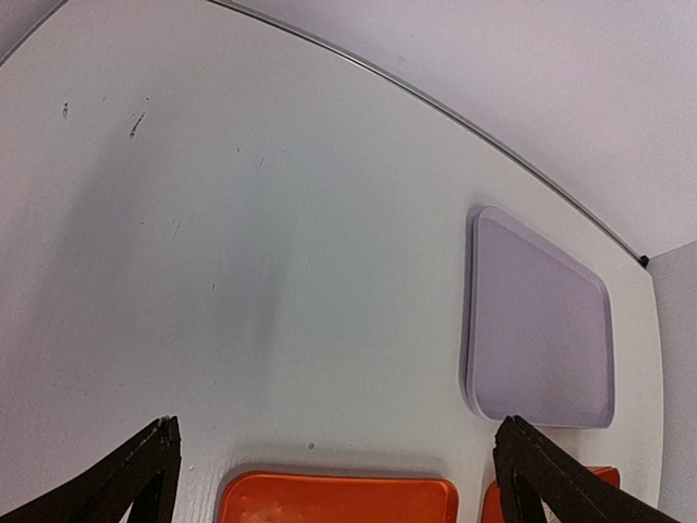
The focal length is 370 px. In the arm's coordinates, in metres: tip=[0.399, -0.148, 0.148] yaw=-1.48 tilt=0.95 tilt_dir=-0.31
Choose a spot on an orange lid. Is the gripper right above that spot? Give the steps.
Orange lid: pixel (257, 496)
Going straight down, the gripper lands at: (228, 419)
Error right in the image ≈ 0.019 m
Error up in the image ≈ -0.050 m
Image right, in the arm's axes = (cos(yaw), sin(yaw)) = (cos(-1.48), sin(-1.48)) = (0.091, -0.996)
Image up, in the arm's axes = (-sin(yaw), cos(yaw)) = (0.996, 0.091)
Move = error right × image right + error up × image up = 0.019 × (0.091, -0.996) + (-0.050) × (0.996, 0.091) = (-0.048, -0.023) m
Goal = tip + move = (0.399, -0.148) + (-0.048, -0.023) = (0.351, -0.171) m
Distance to move = √((-0.048)² + (-0.023)²) = 0.053 m
Lined up (within 0.02 m)? 0.053 ≥ 0.02, so no
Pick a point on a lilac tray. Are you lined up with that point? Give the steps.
Lilac tray: pixel (540, 360)
Going straight down, the gripper lands at: (228, 419)
Error right in the image ≈ 0.315 m
Error up in the image ≈ 0.046 m
Image right, in the arm's axes = (cos(yaw), sin(yaw)) = (cos(-1.48), sin(-1.48)) = (0.091, -0.996)
Image up, in the arm's axes = (-sin(yaw), cos(yaw)) = (0.996, 0.091)
Move = error right × image right + error up × image up = 0.315 × (0.091, -0.996) + 0.046 × (0.996, 0.091) = (0.074, -0.310) m
Goal = tip + move = (0.399, -0.148) + (0.074, -0.310) = (0.473, -0.458) m
Distance to move = √(0.074² + (-0.310)²) = 0.319 m
Lined up (within 0.02 m)? 0.319 ≥ 0.02, so no
